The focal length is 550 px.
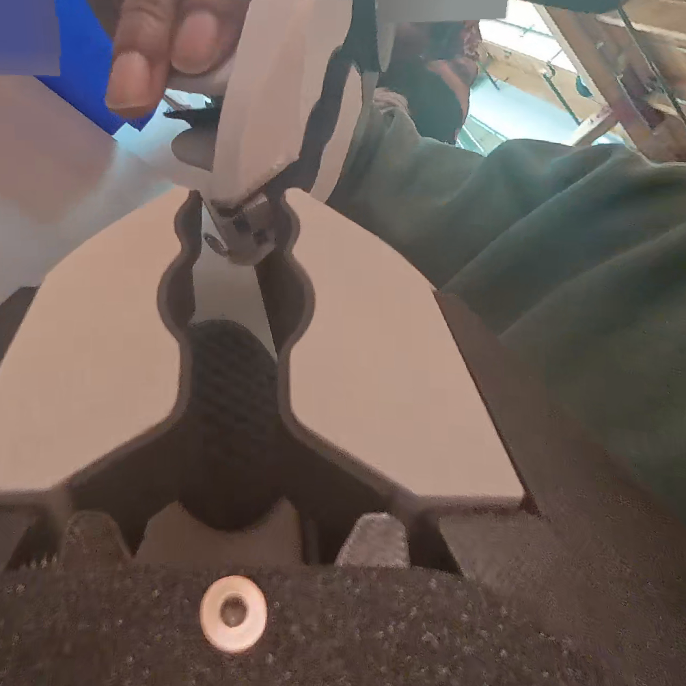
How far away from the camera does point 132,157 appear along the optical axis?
54.3 cm

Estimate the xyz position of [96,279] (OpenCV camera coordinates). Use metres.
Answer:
(-0.043, -0.011, 0.088)

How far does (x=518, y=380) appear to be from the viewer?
8.6 cm

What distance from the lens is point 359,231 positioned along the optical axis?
11.0cm

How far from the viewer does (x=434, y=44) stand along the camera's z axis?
0.838 metres

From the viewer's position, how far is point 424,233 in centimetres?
43.0

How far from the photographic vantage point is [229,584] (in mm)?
56

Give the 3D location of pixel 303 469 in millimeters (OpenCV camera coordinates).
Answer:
(-6, 15, 76)

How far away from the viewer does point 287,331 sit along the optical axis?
22.91 inches

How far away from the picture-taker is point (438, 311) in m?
0.095

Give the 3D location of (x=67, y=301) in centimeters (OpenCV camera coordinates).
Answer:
(-4.5, -0.7, 8.4)

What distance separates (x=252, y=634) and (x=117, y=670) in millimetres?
12

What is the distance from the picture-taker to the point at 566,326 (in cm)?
37.4
